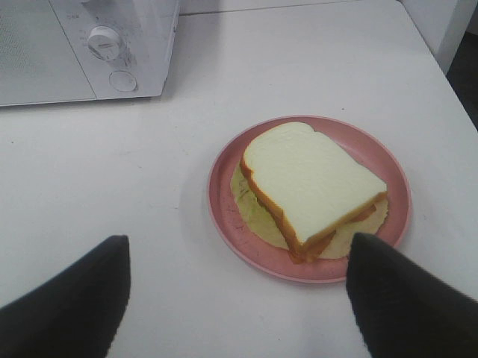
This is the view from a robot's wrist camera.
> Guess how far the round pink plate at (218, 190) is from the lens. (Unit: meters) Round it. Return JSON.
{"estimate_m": 0.42}
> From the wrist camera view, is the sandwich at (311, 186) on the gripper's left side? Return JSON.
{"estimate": false}
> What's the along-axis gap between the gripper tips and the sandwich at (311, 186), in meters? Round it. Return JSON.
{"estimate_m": 0.23}
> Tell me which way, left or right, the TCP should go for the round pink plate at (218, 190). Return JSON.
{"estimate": "left"}
